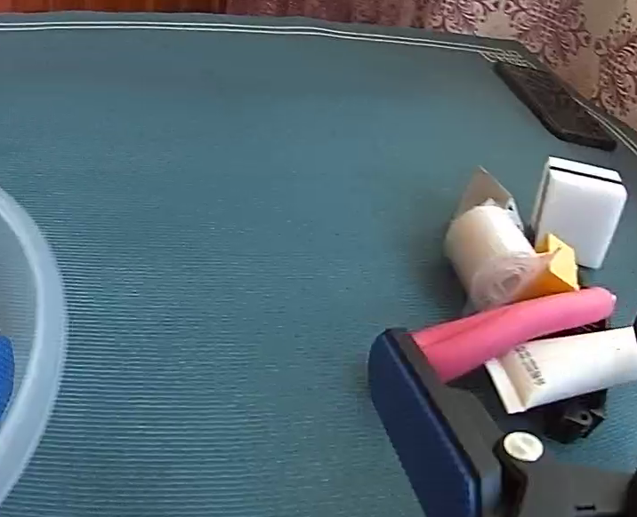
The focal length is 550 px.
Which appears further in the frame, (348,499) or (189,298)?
(189,298)

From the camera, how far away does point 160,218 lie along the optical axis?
0.264m

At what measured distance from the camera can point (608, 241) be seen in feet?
0.964

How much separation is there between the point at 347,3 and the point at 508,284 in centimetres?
68.9

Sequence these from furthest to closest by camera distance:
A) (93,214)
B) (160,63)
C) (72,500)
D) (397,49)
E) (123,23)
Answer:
(397,49)
(123,23)
(160,63)
(93,214)
(72,500)

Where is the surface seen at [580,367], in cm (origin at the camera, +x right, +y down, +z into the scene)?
(10.8, 4.6, 20.2)

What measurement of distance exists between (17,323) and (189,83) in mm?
265

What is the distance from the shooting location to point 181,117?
0.343 m

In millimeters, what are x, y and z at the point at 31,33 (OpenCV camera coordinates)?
(-252, -201, 409)

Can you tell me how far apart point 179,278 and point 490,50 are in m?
0.526

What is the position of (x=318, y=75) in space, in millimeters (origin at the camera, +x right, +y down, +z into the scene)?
(4, -150, 436)

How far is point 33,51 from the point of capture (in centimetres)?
38.4

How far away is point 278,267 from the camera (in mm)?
258

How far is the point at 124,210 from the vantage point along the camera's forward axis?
0.263 meters

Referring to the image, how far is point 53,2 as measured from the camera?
1091 millimetres

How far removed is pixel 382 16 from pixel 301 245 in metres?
0.662

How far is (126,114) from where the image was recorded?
33.4 centimetres

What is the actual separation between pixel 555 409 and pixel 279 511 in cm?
12.3

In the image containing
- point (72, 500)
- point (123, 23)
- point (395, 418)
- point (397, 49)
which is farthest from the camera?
point (397, 49)

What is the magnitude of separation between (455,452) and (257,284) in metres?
0.174

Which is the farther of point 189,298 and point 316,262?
point 316,262

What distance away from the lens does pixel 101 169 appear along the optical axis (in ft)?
0.934

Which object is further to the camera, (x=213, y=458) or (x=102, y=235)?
(x=102, y=235)
